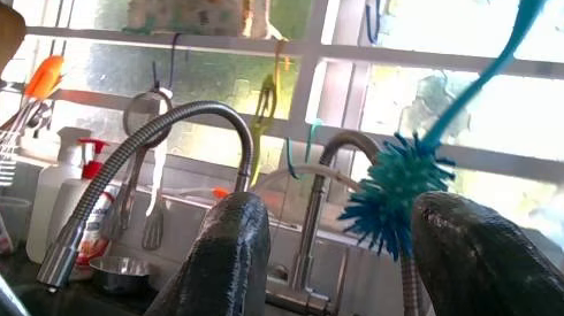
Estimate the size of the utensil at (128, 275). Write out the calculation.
True size: about 7.2 cm
Opposite edges: (93, 275), (149, 275)
Size in the image = 149 - 93 = 56 px
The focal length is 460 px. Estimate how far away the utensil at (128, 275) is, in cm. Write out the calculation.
Distance = focal length * true size / size in the image = 460 * 7.2 / 56 = 59.1 cm
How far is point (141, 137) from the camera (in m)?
0.432
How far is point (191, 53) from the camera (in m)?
0.666
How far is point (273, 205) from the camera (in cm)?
57.6
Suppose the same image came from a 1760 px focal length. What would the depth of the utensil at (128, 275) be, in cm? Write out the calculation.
Distance = focal length * true size / size in the image = 1760 * 7.2 / 56 = 226.3 cm
